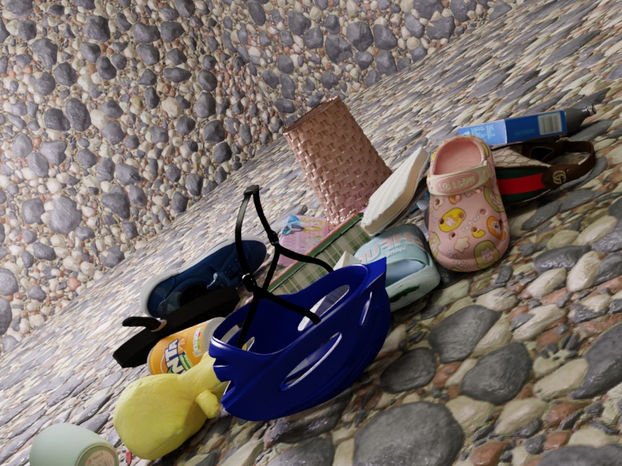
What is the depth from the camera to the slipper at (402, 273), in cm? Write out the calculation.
Opposite edges: (379, 233), (423, 297)
Actual size parallel to the image plane ≈ 9.7 cm
Apparent size = √((423 − 379)² + (297 − 233)²) = 78 px
Focal length ≈ 720 px
Distance from the camera = focal length × actual size / apparent size = 720 × 9.7 / 78 = 89.5 cm
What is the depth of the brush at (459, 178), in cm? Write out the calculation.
Opposite edges: (463, 138), (463, 219)
Actual size parallel to the image plane ≈ 11.9 cm
Apparent size = 219 − 138 = 81 px
Distance from the camera = focal length × actual size / apparent size = 720 × 11.9 / 81 = 105.8 cm
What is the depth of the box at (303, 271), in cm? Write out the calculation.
Opposite edges: (257, 282), (362, 215)
Actual size parallel to the image plane ≈ 17.6 cm
Apparent size = √((362 − 257)² + (282 − 215)²) = 125 px
Distance from the camera = focal length × actual size / apparent size = 720 × 17.6 / 125 = 101.4 cm
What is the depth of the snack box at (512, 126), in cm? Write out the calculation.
Opposite edges: (458, 134), (565, 115)
Actual size parallel to the image plane ≈ 15.0 cm
Apparent size = √((565 − 458)² + (134 − 115)²) = 109 px
Distance from the camera = focal length × actual size / apparent size = 720 × 15.0 / 109 = 99.1 cm
